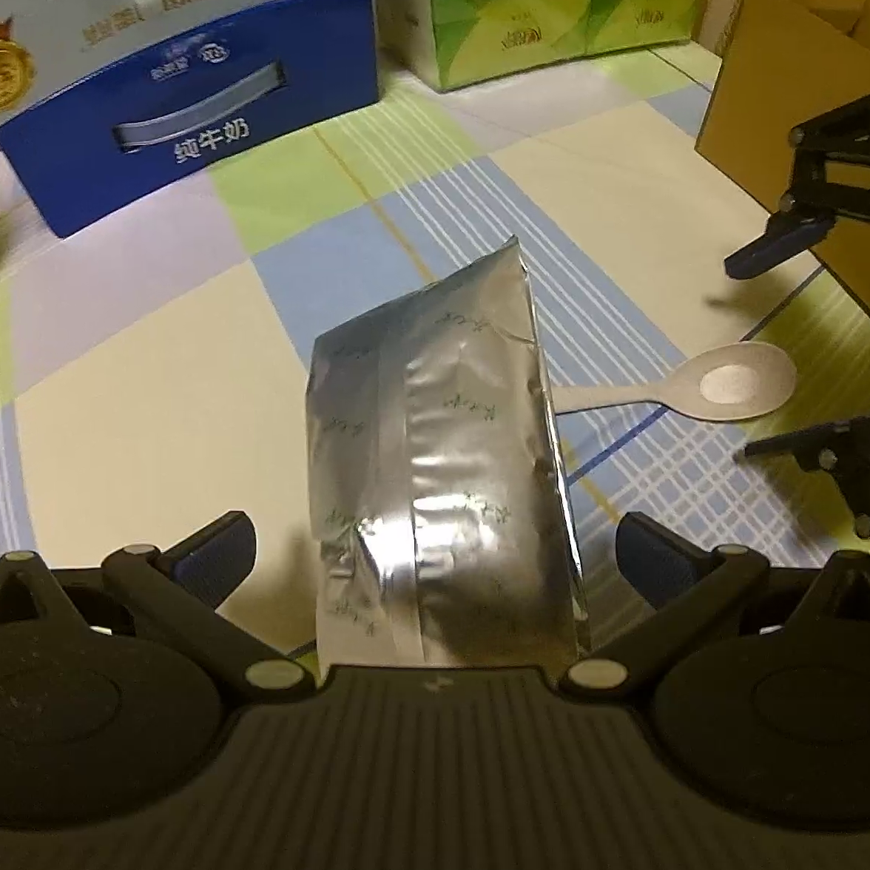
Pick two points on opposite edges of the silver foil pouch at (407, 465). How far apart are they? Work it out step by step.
Real span ~ 7.6 cm
Opposite edges: (309, 471), (559, 456)
Apparent span = sqrt((559 - 309)**2 + (471 - 456)**2) = 250 px
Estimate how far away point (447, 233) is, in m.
0.265
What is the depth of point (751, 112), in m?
0.251
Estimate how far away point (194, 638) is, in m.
0.066
